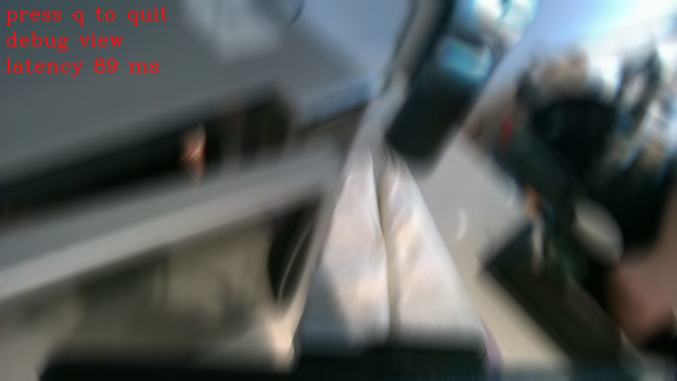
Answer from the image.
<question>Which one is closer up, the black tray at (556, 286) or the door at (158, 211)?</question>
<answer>Looking at the black tray at (556, 286) and the door at (158, 211), what sits nearer the lens is the door.</answer>
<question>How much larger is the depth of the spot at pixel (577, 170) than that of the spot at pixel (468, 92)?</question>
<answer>Relative to the camera, the spot at pixel (577, 170) is deeper than the spot at pixel (468, 92) by 50.3 centimeters.</answer>
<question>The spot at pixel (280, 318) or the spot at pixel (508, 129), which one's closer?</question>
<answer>Of the spot at pixel (508, 129) and the spot at pixel (280, 318), the one in front from the camera's view is the spot at pixel (280, 318).</answer>
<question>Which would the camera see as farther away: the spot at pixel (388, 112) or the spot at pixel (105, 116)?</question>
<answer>Between the spot at pixel (388, 112) and the spot at pixel (105, 116), the more distant from the lens is the spot at pixel (388, 112).</answer>
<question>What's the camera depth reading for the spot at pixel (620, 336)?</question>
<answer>From the lens, the spot at pixel (620, 336) is about 48.7 centimeters away.</answer>
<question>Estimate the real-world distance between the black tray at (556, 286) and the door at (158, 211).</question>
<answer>As the crow flies, the black tray at (556, 286) to the door at (158, 211) is 55.6 centimeters.</answer>
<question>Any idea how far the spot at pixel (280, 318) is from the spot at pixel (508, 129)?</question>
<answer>The straight-line distance between the spot at pixel (280, 318) and the spot at pixel (508, 129) is 109.2 centimeters.</answer>
